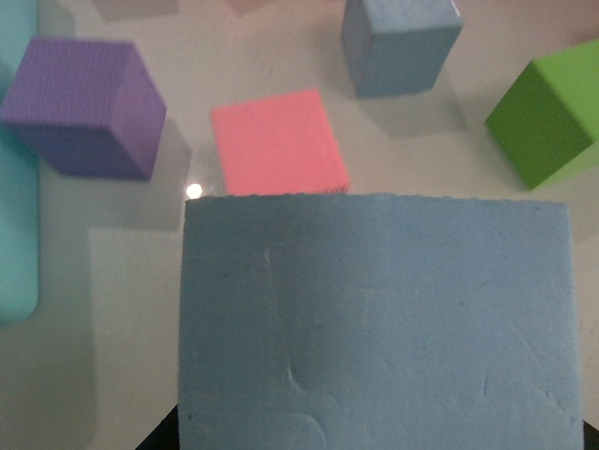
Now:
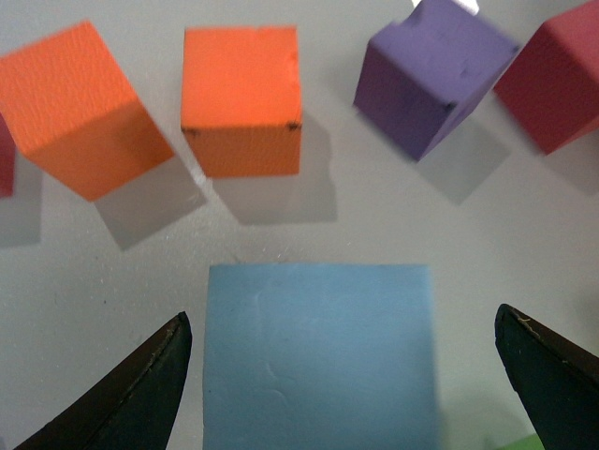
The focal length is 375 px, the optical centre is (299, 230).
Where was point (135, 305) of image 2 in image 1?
[257, 41]
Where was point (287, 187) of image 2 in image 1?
out of view
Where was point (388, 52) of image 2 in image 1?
out of view
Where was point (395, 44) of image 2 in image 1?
out of view
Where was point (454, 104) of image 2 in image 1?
out of view
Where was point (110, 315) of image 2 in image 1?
[241, 47]
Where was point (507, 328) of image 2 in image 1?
on the gripper
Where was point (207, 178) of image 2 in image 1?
out of view
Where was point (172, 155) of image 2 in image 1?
out of view
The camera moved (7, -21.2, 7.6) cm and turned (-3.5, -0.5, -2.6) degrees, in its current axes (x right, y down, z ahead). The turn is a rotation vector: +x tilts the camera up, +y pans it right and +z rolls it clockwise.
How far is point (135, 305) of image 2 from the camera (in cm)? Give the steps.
Same point in image 1: (257, 41)
Lens distortion: small
With the camera's turn undone = (257, 41) rotated by (3.5, 0.5, 2.6) degrees = (268, 10)
Parallax in y = 10 - 305 = -295 px
Pixels from centre = 10 - 230 = -220 px
Depth = (focal length * move down - pixels from centre * move ahead) / parallax = (375 * (-21.2) - (-220) * 7.6) / (-295) = (-7950 - (-1672)) / (-295) = -6278 / (-295) = 21.3 cm
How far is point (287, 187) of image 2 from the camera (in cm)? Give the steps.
Same point in image 1: out of view, so can't triangulate
Depth by eye ~ 23.4 cm
